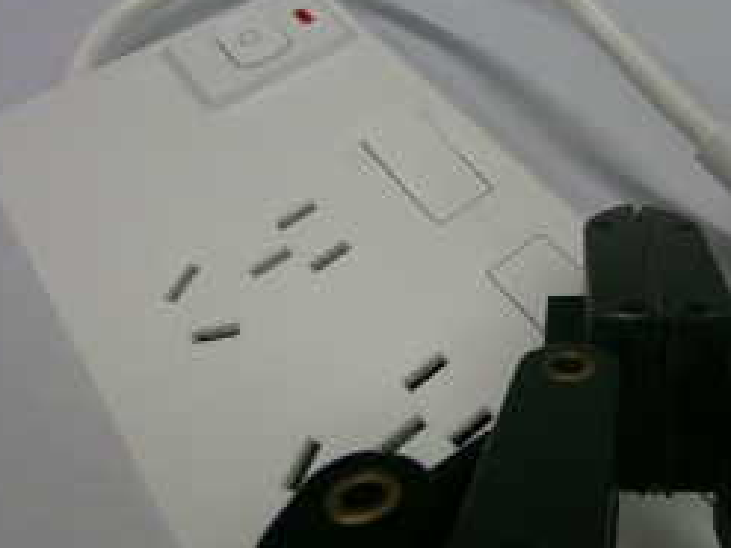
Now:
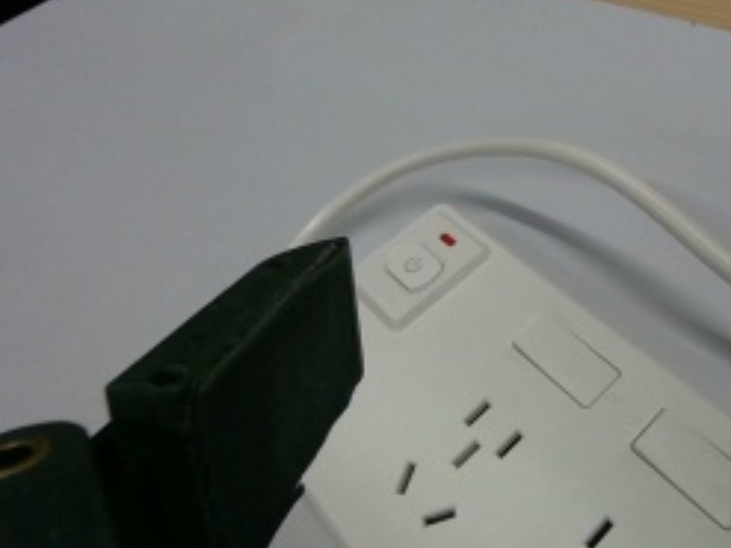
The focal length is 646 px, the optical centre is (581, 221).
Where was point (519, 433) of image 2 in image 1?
[346, 245]
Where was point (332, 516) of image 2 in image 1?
[68, 320]
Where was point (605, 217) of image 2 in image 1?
[517, 39]
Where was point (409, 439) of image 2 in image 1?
[199, 238]
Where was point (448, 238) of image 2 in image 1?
[304, 14]
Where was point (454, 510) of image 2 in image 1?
[237, 328]
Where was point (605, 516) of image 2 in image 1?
[437, 353]
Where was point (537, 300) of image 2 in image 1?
[403, 96]
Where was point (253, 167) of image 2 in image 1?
out of view
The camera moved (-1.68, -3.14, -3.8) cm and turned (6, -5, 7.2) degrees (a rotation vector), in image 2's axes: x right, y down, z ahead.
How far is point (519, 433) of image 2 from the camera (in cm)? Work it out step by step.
Match in image 1: (346, 245)
Lens distortion: small
Without the rotation = (346, 245) rotated by (-6, 5, -7.2) degrees = (415, 337)
Disparity in x = 415 − 519 = -104 px
Pixels from centre = 415 − 581 = -166 px
Depth = (focal length × move right − pixels from centre × move ahead) / disparity = (646 × (-1.68) − (-166) × (-3.8)) / (-104) = (-1085.28 − 630.8) / (-104) = -1716.08 / (-104) = 16.5 cm
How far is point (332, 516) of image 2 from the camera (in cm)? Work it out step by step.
Match in image 1: (68, 320)
Lens distortion: small
Without the rotation = (68, 320) rotated by (-6, 5, -7.2) degrees = (162, 441)
Disparity in x = 162 − 332 = -170 px
Pixels from centre = 162 − 581 = -419 px
Depth = (focal length × move right − pixels from centre × move ahead) / disparity = (646 × (-1.68) − (-419) × (-3.8)) / (-170) = (-1085.28 − 1592.2) / (-170) = -2677.48 / (-170) = 15.7 cm
